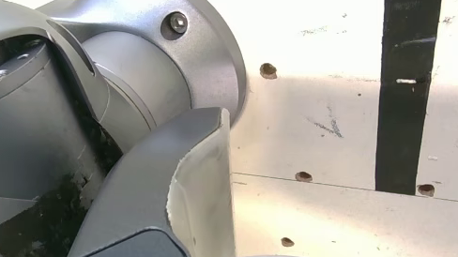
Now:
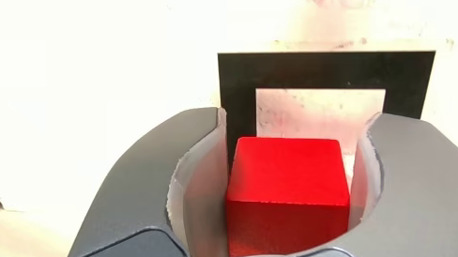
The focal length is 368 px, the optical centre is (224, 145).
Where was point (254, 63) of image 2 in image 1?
out of view
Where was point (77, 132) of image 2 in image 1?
out of view
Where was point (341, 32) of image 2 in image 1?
out of view
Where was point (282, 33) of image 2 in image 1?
out of view
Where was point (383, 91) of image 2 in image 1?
out of view
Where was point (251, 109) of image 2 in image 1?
out of view
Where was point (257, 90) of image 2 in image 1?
out of view
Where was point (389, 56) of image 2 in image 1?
out of view
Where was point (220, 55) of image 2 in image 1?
out of view
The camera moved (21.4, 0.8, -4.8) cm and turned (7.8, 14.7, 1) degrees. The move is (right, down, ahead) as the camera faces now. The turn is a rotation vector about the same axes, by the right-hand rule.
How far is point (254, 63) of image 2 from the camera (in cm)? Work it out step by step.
Match in image 1: out of view, so can't triangulate
Estimated depth ≈ 17.6 cm
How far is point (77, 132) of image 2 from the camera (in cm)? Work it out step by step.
Match in image 1: out of view, so can't triangulate
Estimated depth ≈ 21.2 cm
